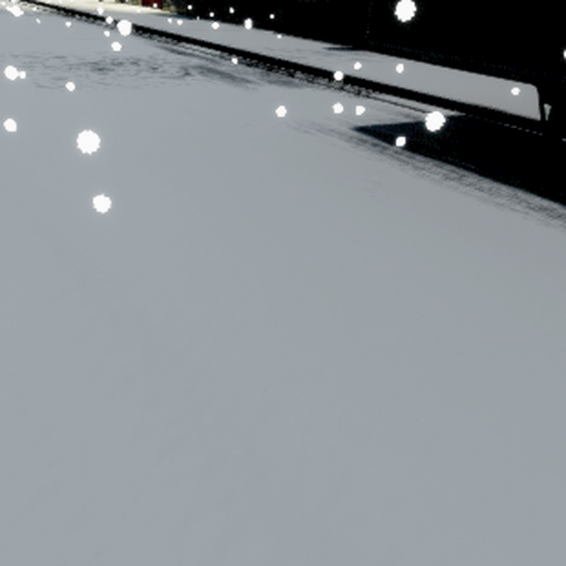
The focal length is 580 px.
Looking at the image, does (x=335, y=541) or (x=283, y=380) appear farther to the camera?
(x=283, y=380)

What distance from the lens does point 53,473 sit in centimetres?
272

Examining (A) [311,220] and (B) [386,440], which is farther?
(A) [311,220]

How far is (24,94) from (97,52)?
6794mm

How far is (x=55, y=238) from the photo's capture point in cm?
530

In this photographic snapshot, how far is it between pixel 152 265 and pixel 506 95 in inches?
406

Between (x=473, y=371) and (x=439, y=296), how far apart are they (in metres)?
1.05

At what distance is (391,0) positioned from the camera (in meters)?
9.12

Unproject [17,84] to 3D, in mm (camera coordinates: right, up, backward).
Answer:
(-5344, 3887, -12026)

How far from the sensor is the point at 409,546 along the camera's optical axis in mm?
2500

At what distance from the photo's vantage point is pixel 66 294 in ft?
14.3

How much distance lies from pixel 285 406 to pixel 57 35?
821 inches

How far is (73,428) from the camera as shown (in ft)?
9.93

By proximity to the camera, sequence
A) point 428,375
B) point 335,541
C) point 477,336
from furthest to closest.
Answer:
point 477,336 > point 428,375 > point 335,541

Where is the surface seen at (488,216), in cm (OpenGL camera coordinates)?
(224, 68, -669)

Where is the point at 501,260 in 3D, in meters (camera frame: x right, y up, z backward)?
(2.00, 0.17, -5.58)

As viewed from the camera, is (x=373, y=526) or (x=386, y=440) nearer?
(x=373, y=526)

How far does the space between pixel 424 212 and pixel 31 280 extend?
4163 mm

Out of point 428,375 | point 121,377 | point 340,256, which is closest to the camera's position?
point 121,377

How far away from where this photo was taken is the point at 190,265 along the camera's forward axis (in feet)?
16.3

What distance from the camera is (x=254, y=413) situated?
3.26 meters

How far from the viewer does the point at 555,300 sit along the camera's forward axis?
4888 mm

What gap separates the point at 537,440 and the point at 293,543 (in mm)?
1598
